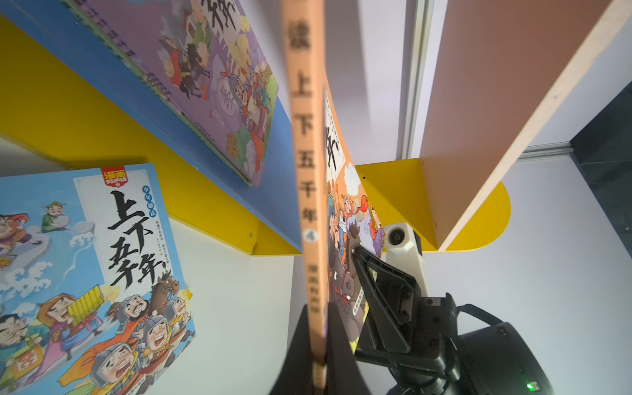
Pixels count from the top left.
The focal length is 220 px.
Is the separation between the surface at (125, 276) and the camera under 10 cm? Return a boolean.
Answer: False
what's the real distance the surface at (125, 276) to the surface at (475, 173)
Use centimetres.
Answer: Approximately 38.5 cm.
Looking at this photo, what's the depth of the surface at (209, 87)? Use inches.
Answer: The depth is 7.9 in.
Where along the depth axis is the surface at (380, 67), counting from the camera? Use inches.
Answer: Looks like 21.3 in.
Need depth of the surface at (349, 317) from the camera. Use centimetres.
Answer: Roughly 17.1 cm.
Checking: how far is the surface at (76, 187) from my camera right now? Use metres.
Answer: It's 0.204 m away.
